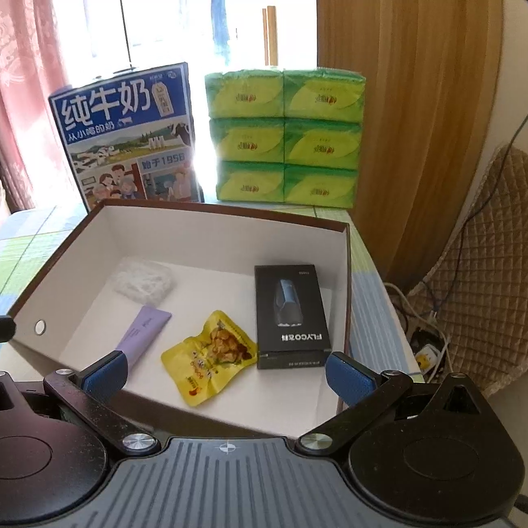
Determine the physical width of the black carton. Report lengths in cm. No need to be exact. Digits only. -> 8
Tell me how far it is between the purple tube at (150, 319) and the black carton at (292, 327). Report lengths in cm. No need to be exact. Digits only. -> 19
